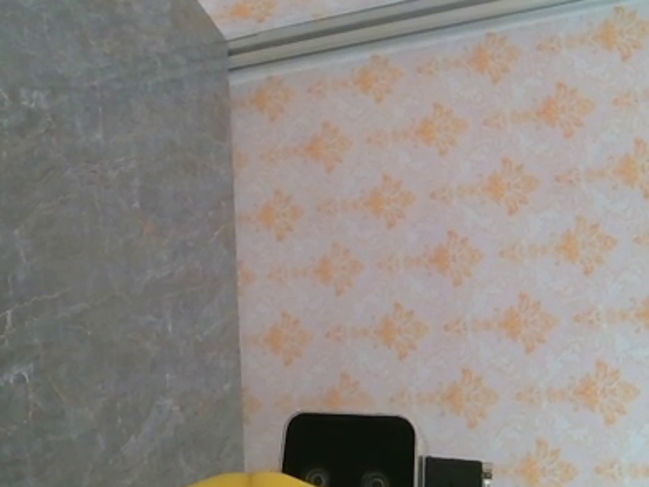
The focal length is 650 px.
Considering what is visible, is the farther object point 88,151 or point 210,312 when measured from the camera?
point 210,312

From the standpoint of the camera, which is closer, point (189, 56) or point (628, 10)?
point (189, 56)

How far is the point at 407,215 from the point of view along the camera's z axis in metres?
0.717

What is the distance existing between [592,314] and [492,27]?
1.044 ft

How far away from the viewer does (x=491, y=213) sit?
698mm

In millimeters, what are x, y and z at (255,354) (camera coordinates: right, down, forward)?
(-78, 124, 722)

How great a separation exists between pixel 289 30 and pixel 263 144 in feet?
0.434

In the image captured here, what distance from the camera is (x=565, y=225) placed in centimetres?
68.1

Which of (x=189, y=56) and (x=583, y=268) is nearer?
(x=189, y=56)

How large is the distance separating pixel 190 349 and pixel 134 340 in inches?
3.85

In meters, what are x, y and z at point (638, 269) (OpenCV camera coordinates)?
(0.297, 0.026, 0.660)

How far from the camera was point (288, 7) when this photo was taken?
0.718m

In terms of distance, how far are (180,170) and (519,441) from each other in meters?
0.417

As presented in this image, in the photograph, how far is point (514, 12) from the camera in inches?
28.22

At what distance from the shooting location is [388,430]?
7.61 inches

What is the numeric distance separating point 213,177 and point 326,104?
18.8 centimetres

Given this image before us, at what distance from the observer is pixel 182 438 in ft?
1.649

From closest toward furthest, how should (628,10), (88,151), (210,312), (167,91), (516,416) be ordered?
(88,151) < (167,91) < (210,312) < (516,416) < (628,10)

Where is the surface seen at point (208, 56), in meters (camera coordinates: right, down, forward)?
(-0.120, -0.193, 0.668)

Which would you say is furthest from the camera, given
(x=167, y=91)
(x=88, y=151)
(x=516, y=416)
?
(x=516, y=416)

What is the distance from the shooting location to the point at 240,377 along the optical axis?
0.653 m

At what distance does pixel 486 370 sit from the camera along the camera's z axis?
0.672m

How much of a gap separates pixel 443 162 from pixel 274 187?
0.615 ft
